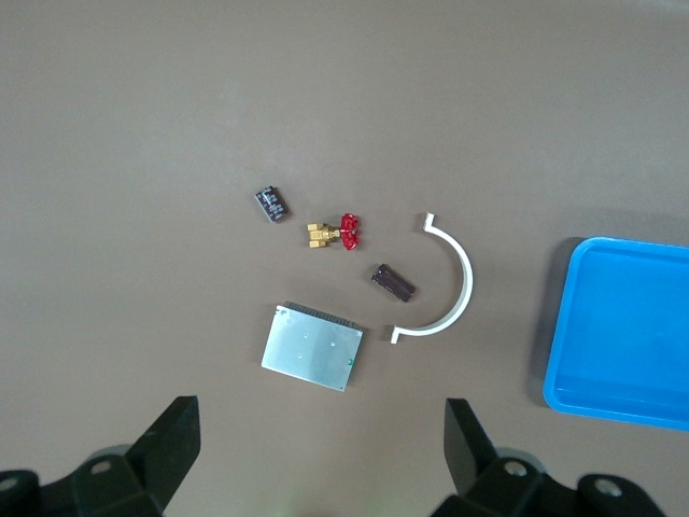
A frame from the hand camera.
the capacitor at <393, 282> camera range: 60.3 centimeters
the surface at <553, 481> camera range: 10.9 centimeters
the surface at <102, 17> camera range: 59.5 centimeters
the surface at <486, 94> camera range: 58.2 centimeters
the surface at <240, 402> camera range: 66.9 centimeters
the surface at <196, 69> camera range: 59.9 centimeters
